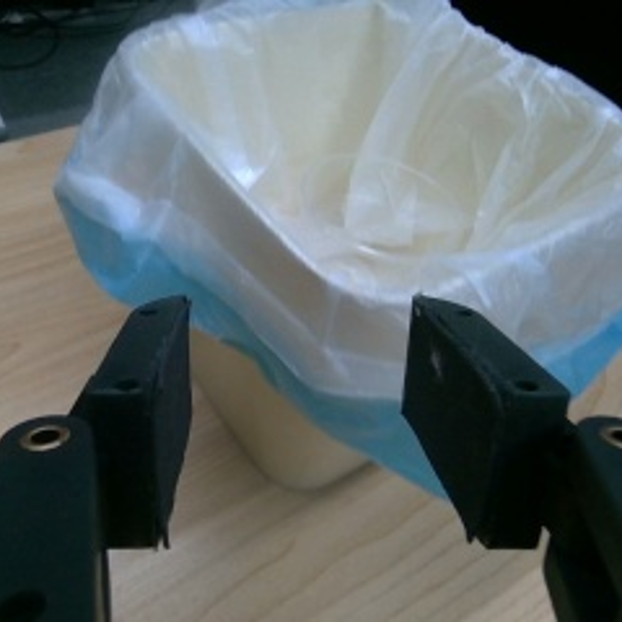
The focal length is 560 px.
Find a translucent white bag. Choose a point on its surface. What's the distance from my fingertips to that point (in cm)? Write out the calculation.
Where the fingertips would meet: pixel (291, 348), depth ≈ 11.4 cm
Translucent white bag: pixel (338, 161), depth ≈ 30.6 cm
Forward = object depth - fingertip depth = 30.6 - 11.4 = 19.2 cm
Right of the fingertips ≈ 4.2 cm
Down from the fingertips ≈ -8.9 cm
Distance = √(forward² + right² + down²) = √(19.2² + 4.2² + (-8.9)²) = 21.6 cm
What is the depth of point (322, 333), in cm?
15.2
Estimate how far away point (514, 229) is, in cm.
23.9
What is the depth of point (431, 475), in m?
0.158
